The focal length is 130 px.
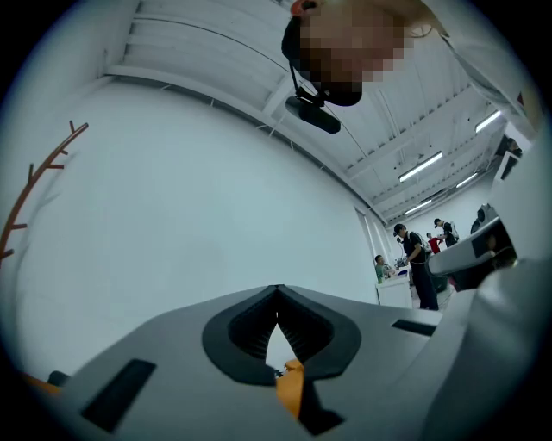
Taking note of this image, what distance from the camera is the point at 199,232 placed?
543 mm

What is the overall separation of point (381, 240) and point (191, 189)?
184.06 inches

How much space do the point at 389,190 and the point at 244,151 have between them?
395.1 centimetres

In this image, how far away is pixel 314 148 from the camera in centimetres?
162.0

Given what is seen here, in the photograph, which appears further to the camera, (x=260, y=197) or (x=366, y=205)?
(x=366, y=205)

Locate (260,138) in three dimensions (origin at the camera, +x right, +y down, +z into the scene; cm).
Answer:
(-17.2, -90.4, 127.0)

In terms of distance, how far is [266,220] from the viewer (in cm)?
82.3

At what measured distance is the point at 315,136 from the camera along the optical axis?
1616 mm

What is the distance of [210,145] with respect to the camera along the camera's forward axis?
80.0cm

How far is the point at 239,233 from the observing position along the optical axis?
666mm

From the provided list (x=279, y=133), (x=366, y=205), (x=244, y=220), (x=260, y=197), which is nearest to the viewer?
(x=244, y=220)

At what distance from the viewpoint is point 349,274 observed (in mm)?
1184

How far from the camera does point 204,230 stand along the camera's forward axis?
561 millimetres

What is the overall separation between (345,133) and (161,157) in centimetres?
217.2

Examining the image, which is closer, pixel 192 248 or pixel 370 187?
pixel 192 248

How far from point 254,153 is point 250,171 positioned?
27.1 centimetres

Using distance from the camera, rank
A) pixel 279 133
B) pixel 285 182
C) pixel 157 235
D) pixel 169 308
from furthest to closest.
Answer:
pixel 279 133
pixel 285 182
pixel 157 235
pixel 169 308

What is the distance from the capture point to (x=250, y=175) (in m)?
0.92

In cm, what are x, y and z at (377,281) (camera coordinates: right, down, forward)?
(159.7, 95.2, 163.6)

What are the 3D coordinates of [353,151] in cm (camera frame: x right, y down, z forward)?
(130.1, -118.1, 185.0)

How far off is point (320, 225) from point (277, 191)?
0.53 meters

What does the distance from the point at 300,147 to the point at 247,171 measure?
120.7 cm

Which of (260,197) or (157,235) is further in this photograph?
(260,197)
